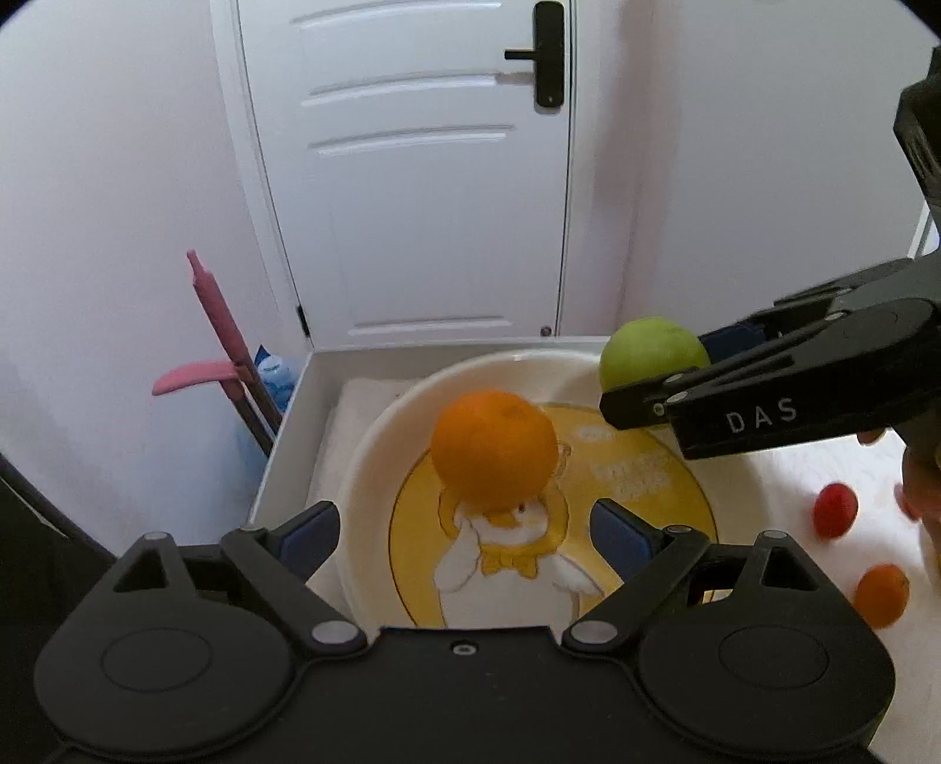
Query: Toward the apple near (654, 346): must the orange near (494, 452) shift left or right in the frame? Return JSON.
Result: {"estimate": "right"}
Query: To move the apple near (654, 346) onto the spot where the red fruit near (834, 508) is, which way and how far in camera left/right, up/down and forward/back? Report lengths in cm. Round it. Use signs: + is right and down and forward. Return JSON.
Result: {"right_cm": 13, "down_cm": 8, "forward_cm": 0}
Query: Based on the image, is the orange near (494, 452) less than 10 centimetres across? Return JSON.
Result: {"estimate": true}
